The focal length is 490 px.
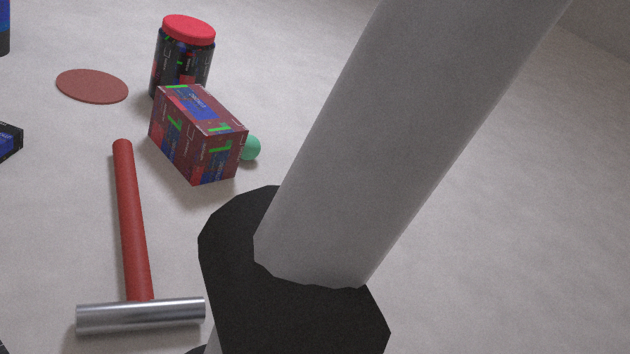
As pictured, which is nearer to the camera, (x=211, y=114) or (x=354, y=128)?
(x=354, y=128)

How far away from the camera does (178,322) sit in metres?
0.450

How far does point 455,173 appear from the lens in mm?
941

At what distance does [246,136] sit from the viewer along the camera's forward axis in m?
0.646

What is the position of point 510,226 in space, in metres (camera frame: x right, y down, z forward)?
(0.340, 0.086, 0.845)

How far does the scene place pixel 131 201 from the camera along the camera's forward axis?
54.0 cm

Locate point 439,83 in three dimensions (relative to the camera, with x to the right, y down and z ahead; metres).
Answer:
(0.051, -0.039, 0.201)

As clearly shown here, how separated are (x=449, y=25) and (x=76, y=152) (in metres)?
0.552

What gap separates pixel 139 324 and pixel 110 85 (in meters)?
0.458

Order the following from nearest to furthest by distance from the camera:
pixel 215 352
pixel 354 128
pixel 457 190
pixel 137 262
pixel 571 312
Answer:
pixel 354 128 < pixel 215 352 < pixel 137 262 < pixel 571 312 < pixel 457 190

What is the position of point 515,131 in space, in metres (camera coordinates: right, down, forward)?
(0.520, -0.118, 1.261)

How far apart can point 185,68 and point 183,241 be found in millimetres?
298

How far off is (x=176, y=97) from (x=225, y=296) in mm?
427

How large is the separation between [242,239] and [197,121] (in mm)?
359

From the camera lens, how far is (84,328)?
1.347 ft

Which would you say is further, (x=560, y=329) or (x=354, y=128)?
(x=560, y=329)

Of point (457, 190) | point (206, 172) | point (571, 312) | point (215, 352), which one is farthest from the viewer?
point (457, 190)

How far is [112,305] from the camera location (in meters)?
0.427

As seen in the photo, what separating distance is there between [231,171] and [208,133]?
8.6cm

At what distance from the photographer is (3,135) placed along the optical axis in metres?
0.551

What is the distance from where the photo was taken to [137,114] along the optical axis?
728mm

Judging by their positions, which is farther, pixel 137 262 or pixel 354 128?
pixel 137 262

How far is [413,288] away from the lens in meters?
0.625
